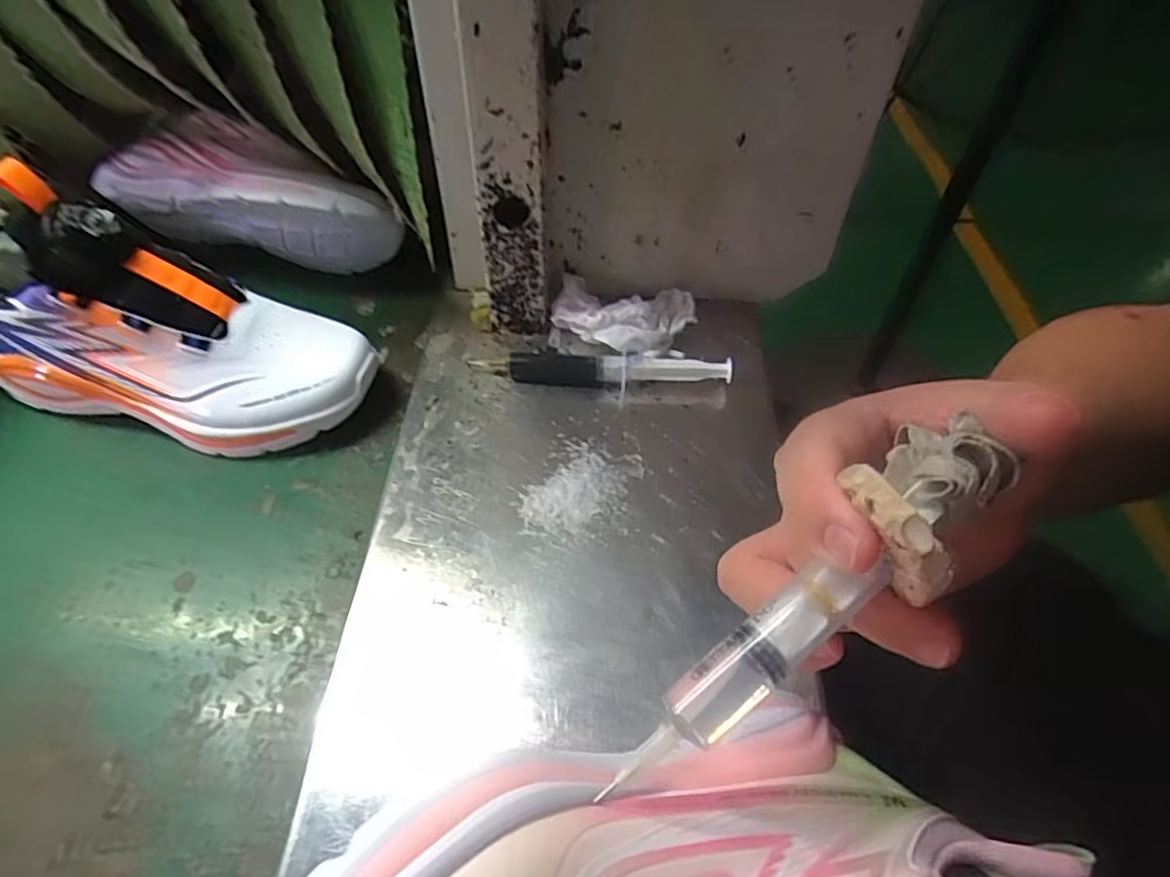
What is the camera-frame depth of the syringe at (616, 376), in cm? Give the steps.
Edge pixels: (469, 365), (733, 378)
True size across the line of sight ≈ 17.6 cm
Size in pixels = √((733 − 469)² + (378 − 365)²) = 264 px
Focal length ≈ 660 px
Distance from the camera = focal length × true size / size in pixels = 660 × 17.6 / 264 = 44.0 cm
